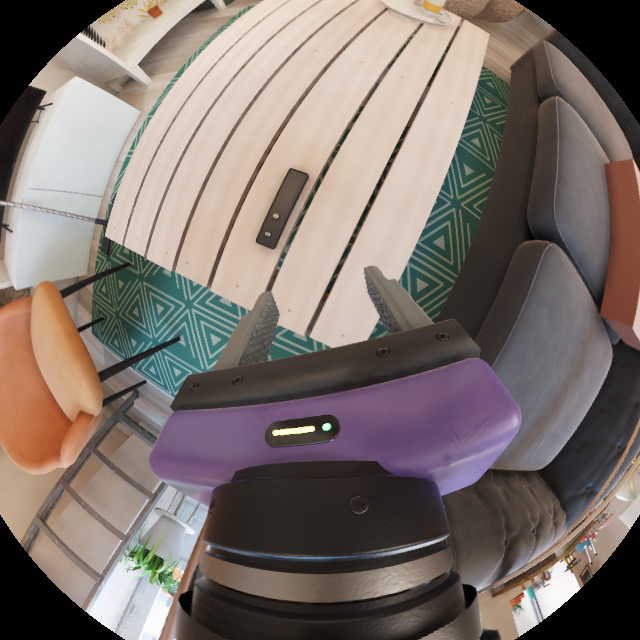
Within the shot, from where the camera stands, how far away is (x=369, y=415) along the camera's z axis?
49 millimetres

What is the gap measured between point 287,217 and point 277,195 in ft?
0.16

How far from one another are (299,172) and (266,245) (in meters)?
0.15

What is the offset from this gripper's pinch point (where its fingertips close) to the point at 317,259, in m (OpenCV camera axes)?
(-0.005, -0.088, 0.222)

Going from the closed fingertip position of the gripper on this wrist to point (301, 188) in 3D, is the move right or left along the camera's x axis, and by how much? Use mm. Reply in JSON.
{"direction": "left", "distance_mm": 33}

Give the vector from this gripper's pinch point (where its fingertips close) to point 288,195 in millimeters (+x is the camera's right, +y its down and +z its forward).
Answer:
(-57, -201, 178)

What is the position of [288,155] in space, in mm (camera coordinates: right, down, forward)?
(-61, -319, 354)

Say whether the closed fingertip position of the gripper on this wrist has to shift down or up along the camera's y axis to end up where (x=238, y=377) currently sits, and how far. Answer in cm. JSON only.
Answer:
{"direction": "down", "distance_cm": 4.4}

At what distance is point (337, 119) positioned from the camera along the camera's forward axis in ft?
1.07

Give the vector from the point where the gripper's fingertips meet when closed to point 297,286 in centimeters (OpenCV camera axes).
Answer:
(-4.2, -4.0, 23.7)

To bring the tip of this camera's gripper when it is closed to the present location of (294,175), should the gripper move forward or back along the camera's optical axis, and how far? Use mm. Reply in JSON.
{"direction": "forward", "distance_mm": 167}

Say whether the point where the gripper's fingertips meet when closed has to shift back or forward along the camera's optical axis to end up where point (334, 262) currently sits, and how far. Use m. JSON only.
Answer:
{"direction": "forward", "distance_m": 0.222}

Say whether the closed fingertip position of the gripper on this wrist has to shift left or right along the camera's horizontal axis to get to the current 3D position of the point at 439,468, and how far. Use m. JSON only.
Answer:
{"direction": "right", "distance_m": 0.026}

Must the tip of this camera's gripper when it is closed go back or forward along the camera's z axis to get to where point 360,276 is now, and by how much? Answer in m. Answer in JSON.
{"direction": "forward", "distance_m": 0.226}

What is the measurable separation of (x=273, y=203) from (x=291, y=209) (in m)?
0.04

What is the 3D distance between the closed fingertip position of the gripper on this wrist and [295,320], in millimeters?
260

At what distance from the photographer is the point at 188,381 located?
0.08m

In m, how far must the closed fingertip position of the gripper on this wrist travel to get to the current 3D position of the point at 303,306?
0.25

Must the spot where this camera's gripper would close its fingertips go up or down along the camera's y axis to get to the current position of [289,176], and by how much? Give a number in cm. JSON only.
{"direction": "up", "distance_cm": 23.9}

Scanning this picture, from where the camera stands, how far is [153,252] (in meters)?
0.41
